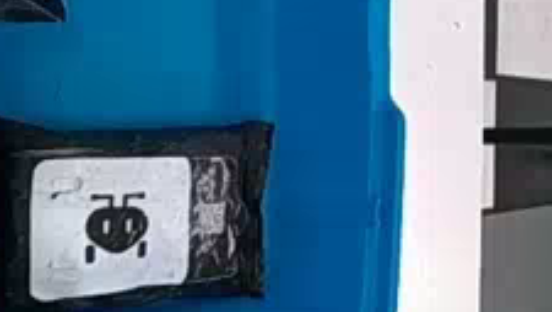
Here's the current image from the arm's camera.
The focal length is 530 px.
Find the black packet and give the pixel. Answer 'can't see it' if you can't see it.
<109, 227>
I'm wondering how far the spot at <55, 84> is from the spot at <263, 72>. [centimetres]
10.4cm
